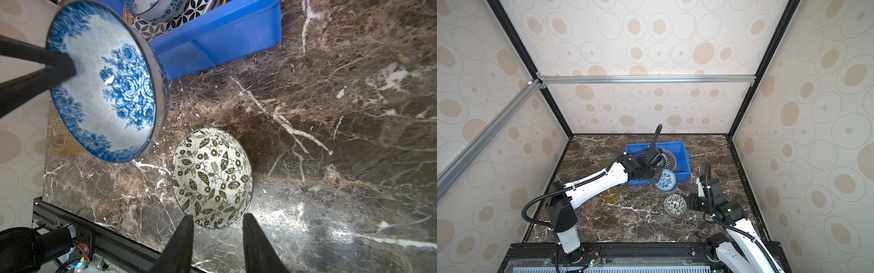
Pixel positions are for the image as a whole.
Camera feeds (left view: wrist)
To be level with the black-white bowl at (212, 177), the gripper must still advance 12.6 cm.
